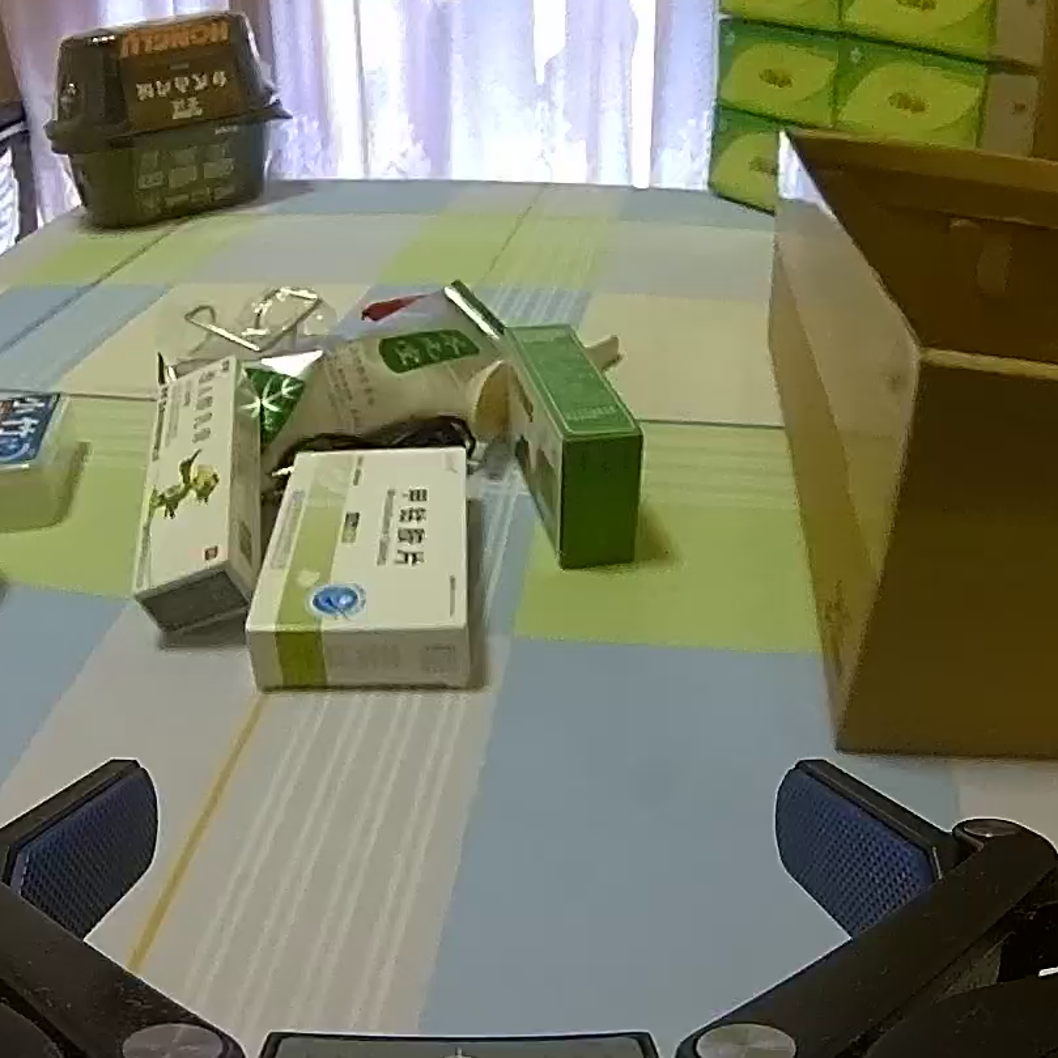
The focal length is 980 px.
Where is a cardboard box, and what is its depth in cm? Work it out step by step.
Position in the image: (362, 593)
Endpoints: (263, 568), (467, 568)
Apparent size = 467 − 263 = 204 px
Actual size ≈ 6.9 cm
Depth = focal length × actual size ÷ apparent size = 980 × 6.9 ÷ 204 = 33.1 cm
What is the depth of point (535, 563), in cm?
36.9
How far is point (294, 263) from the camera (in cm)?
67.7
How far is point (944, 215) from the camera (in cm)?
47.3
